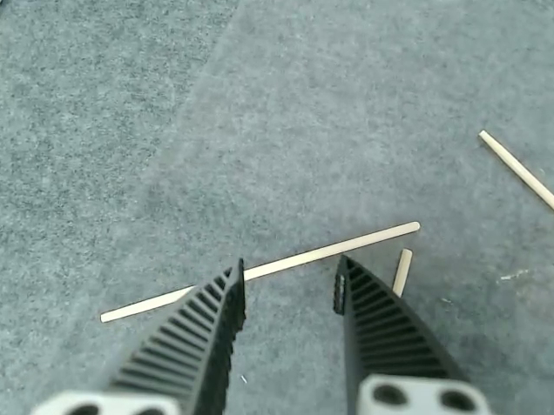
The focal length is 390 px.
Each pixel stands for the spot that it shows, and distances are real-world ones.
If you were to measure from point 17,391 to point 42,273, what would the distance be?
6.5 cm

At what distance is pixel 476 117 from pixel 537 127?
4.0 cm

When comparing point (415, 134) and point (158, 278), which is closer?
point (158, 278)

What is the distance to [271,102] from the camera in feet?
0.87

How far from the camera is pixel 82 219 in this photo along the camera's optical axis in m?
0.24

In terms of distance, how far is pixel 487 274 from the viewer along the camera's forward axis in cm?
23.6

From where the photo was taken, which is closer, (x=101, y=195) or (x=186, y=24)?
(x=101, y=195)

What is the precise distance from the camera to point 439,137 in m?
0.26

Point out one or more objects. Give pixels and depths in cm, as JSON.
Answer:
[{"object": "loose chopstick", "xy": [287, 264], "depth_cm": 23.6}]

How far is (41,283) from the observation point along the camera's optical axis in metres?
0.23

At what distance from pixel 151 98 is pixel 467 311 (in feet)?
0.79

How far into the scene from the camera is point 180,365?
8.4 centimetres

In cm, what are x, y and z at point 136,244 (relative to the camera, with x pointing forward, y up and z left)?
(23.9, -2.2, 8.5)

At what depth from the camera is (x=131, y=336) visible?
0.739 feet

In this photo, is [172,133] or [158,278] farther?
[172,133]

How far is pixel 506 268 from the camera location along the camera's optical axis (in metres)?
0.24

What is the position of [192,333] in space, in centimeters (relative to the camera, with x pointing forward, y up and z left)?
(9.5, -3.0, 2.0)

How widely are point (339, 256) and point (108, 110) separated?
0.585 ft
